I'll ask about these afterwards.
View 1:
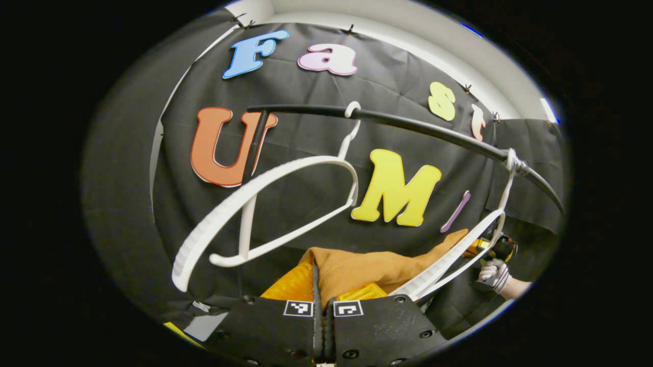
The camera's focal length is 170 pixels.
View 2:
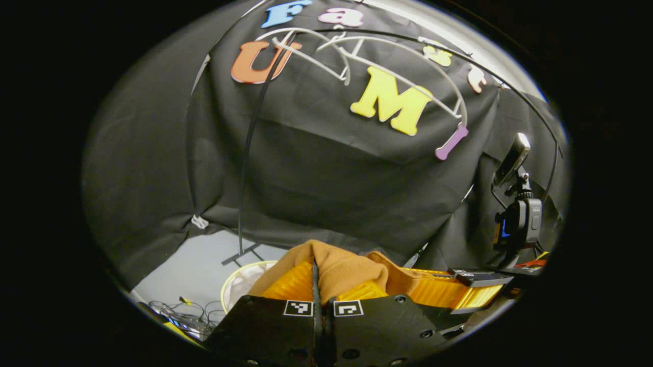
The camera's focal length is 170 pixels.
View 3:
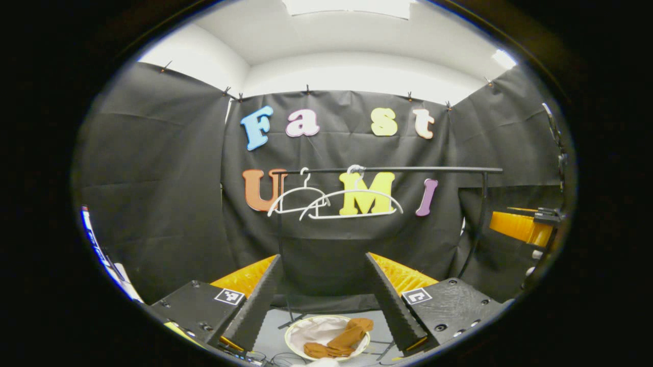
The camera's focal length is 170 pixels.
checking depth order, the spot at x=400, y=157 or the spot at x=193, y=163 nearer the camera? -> The spot at x=193, y=163
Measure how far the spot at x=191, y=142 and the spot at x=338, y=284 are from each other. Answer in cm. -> 138.3 cm
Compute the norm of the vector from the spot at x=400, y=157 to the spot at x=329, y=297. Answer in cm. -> 121.4 cm
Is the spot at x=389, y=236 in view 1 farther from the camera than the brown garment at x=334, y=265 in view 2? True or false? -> True
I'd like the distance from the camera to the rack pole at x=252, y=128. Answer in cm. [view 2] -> 48.5 cm
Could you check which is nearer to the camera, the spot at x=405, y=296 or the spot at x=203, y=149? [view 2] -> The spot at x=405, y=296
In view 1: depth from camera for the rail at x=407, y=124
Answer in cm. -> 16.0 cm
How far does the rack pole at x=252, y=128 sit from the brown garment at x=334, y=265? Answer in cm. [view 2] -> 54.5 cm
